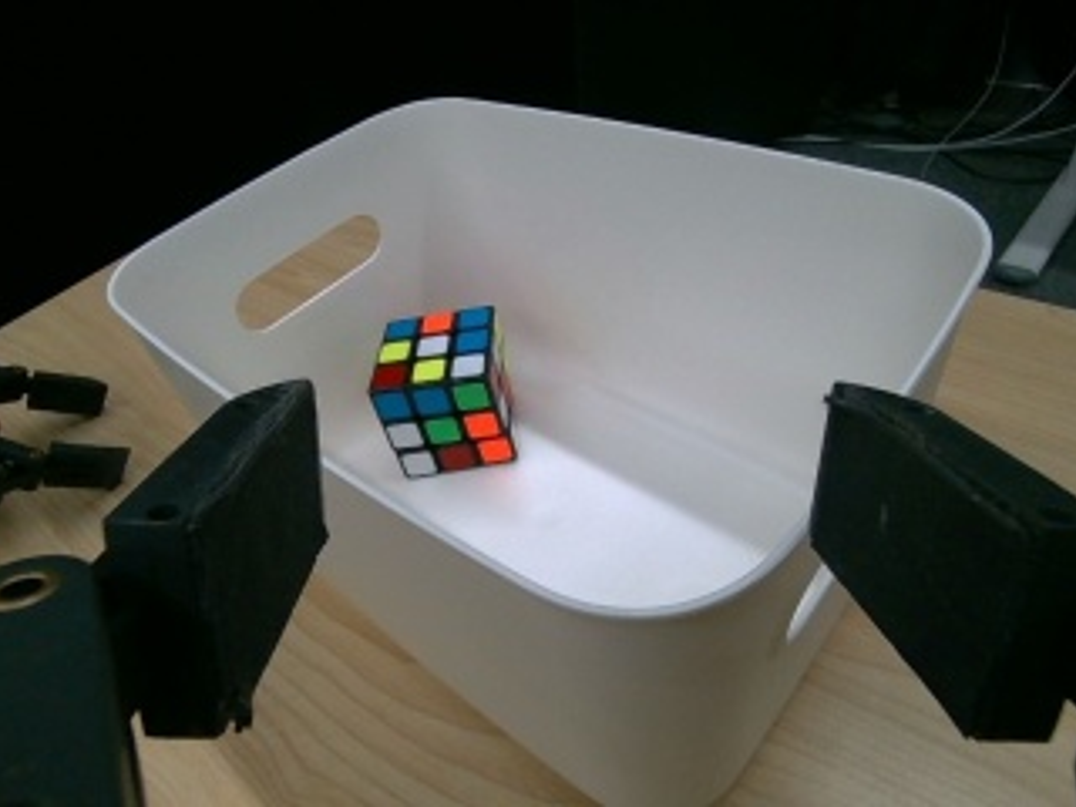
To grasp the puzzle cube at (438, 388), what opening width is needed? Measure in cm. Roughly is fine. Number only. 6
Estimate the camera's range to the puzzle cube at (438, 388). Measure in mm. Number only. 327
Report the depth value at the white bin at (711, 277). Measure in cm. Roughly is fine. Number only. 30
